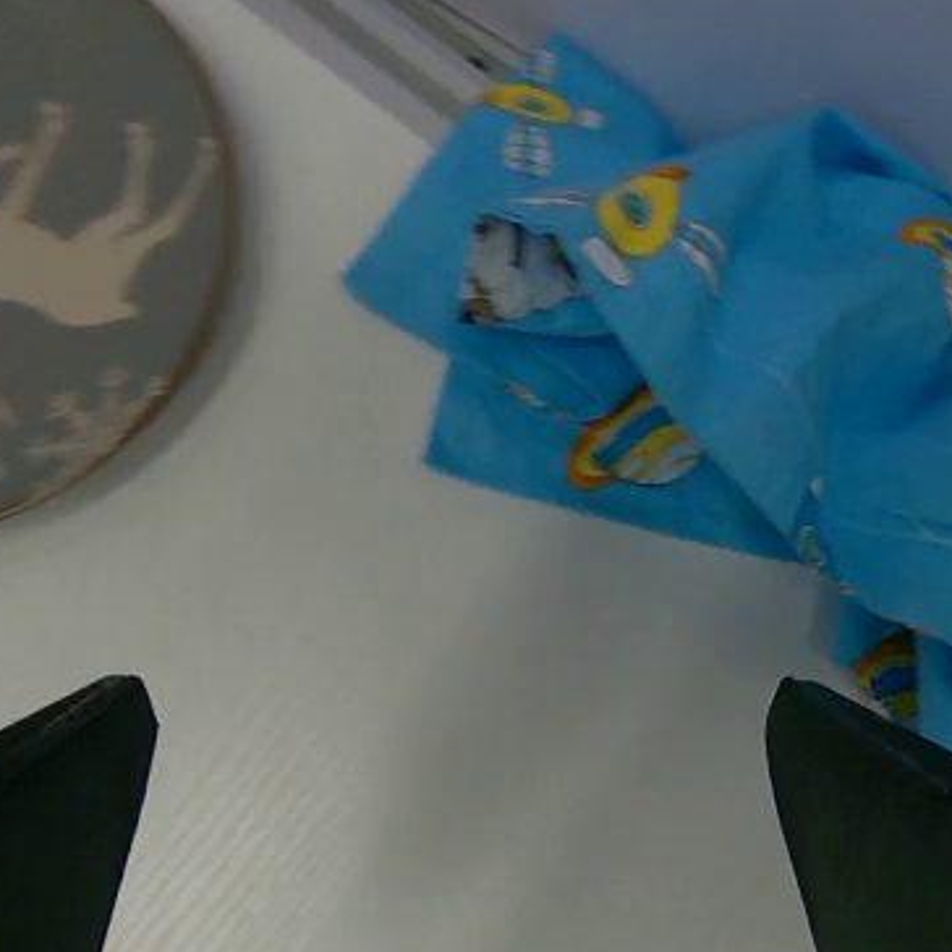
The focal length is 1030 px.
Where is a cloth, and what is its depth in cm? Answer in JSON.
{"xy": [757, 341], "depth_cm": 26.8}
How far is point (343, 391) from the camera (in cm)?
33.4
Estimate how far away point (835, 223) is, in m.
0.306
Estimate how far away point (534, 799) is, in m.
0.309
